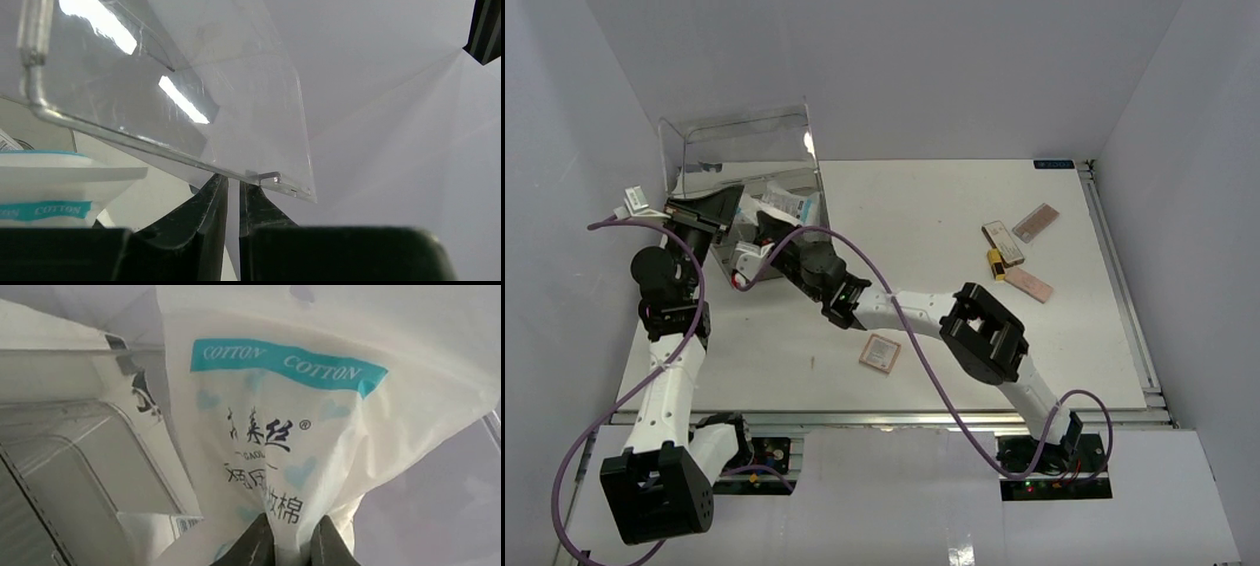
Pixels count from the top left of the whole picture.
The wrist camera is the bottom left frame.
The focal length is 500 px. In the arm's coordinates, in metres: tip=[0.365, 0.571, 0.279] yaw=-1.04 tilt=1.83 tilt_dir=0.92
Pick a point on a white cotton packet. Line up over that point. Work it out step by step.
White cotton packet: pixel (314, 374)
Where the gripper would land: (293, 526)
Gap right in the picture ≈ -0.033 m, after correcting for the viewing angle (in raw pixels, the point is right of the landing spot)
Gap up in the picture ≈ 0.007 m
Picture right, in the arm's axes = (cos(yaw), sin(yaw)) = (cos(-1.04), sin(-1.04)) = (0.506, -0.862)
Picture up, in the arm's axes = (-sin(yaw), cos(yaw)) = (0.862, 0.506)
Move = gap right · picture right + gap up · picture up = -0.033 · (0.506, -0.862) + 0.007 · (0.862, 0.506) = (-0.011, 0.032) m
Target = tip + move = (0.365, 0.571) + (-0.011, 0.032) = (0.354, 0.603) m
Length of the move = √((-0.011)² + 0.032²) = 0.034 m
Lined up to begin with (within 0.02 m)? 0.034 ≥ 0.02, so no
